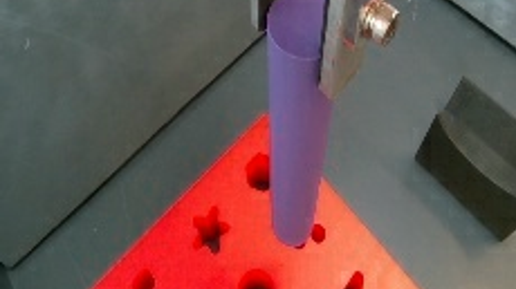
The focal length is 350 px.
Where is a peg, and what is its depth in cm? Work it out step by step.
Pixel: (299, 110)
Edges: (271, 117), (329, 115)
Size in pixels = sqrt((329 - 271)^2 + (117 - 115)^2) = 58 px
True size: about 2.9 cm
Distance = focal length * true size / size in pixels = 350 * 2.9 / 58 = 17.5 cm
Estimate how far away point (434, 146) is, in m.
0.408
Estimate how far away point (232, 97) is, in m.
0.476
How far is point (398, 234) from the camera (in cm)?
39.9
